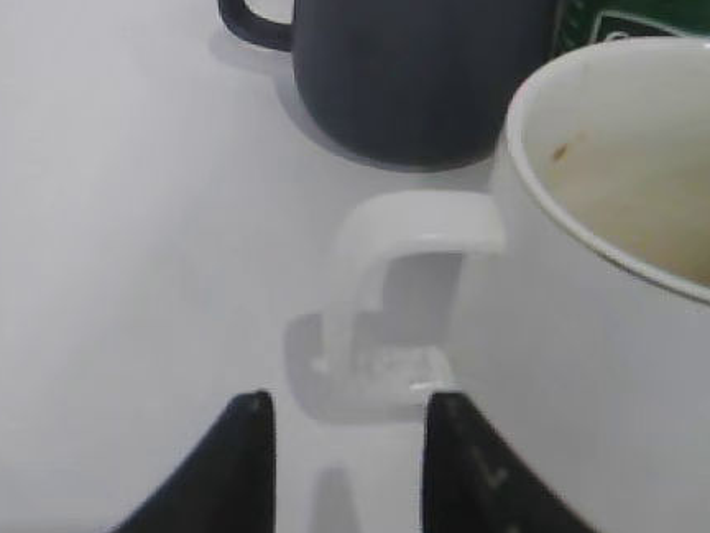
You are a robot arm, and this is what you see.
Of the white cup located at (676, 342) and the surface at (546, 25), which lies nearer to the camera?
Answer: white cup located at (676, 342)
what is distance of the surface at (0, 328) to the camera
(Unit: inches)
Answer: 8.7
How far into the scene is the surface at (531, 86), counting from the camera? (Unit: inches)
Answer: 6.5
